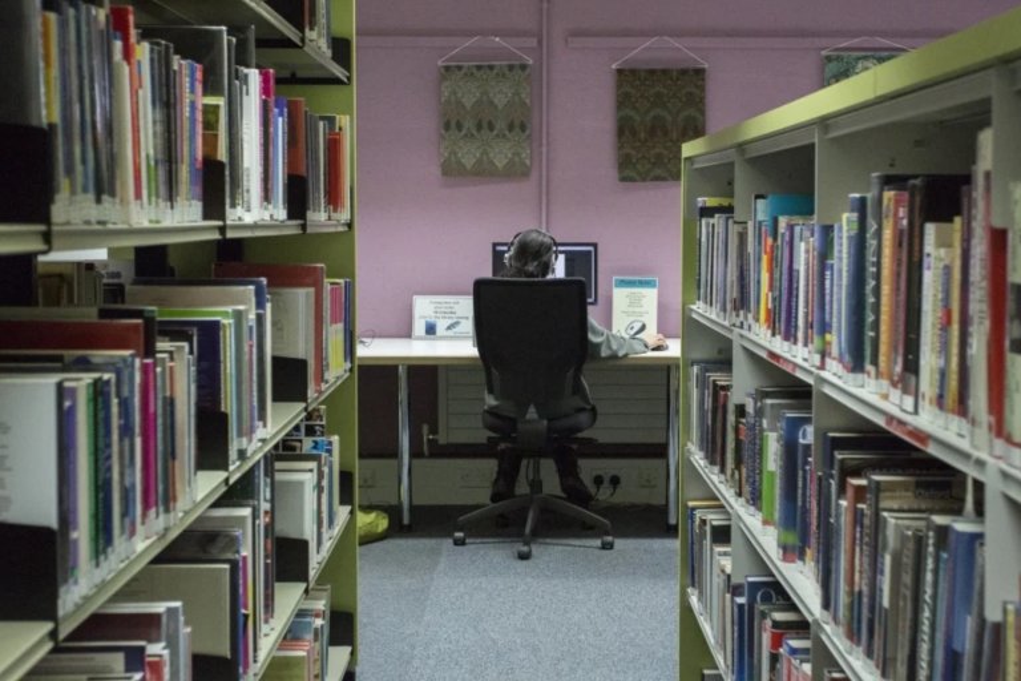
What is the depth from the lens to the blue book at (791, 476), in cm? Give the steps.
Edges: (798, 410), (781, 557)
True size across the view: about 25.0 cm
Apparent size = sqrt((798 - 781)^2 + (557 - 410)^2) = 148 px
Focal length: about 1200 px
Depth = focal length * true size / apparent size = 1200 * 25.0 / 148 = 202.7 cm
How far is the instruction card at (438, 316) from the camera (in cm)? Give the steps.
Edges: (411, 316), (472, 316)
True size across the view: about 25.8 cm
Apparent size = 472 - 411 = 61 px
Depth = focal length * true size / apparent size = 1200 * 25.8 / 61 = 507.5 cm
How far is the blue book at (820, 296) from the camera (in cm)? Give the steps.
Edges: (824, 224), (818, 368)
True size across the view: about 21.9 cm
Apparent size = sqrt((824 - 818)^2 + (368 - 224)^2) = 144 px
Depth = focal length * true size / apparent size = 1200 * 21.9 / 144 = 182.5 cm
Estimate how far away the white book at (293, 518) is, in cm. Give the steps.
Edges: (308, 471), (311, 566)
True size across the view: about 19.6 cm
Apparent size = sqrt((311 - 308)^2 + (566 - 471)^2) = 95 px
Depth = focal length * true size / apparent size = 1200 * 19.6 / 95 = 247.6 cm
